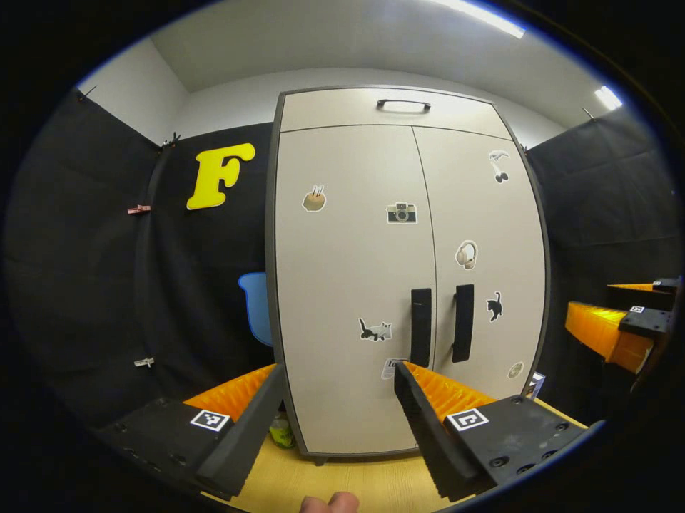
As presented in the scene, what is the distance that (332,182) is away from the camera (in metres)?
0.36

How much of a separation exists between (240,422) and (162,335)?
0.97 metres

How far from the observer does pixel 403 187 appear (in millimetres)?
358

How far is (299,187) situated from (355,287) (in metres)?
0.21

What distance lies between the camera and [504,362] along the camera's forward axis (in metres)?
0.32

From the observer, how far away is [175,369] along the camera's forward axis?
671mm

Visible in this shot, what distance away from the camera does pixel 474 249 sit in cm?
33.9

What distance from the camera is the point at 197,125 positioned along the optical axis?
0.79m

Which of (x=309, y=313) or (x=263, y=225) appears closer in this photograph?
(x=309, y=313)

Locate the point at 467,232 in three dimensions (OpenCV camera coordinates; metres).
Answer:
(0.206, -0.046, 0.342)

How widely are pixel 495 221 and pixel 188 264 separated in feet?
3.05

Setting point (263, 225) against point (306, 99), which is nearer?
point (306, 99)

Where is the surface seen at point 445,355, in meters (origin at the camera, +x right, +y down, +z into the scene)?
(0.175, 0.190, 0.331)

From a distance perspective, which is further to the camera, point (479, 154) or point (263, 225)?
point (263, 225)

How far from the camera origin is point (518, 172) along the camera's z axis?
1.101ft

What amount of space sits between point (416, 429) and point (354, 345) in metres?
0.28

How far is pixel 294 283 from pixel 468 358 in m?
0.31

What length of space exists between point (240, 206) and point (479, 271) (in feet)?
2.46

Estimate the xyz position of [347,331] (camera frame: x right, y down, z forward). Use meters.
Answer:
(0.007, 0.135, 0.348)

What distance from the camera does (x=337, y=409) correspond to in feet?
1.12

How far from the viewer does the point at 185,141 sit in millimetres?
759

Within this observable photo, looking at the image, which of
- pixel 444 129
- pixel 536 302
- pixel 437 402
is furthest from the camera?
pixel 444 129

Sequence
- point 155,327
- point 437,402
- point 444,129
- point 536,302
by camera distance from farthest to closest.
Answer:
point 155,327, point 444,129, point 536,302, point 437,402
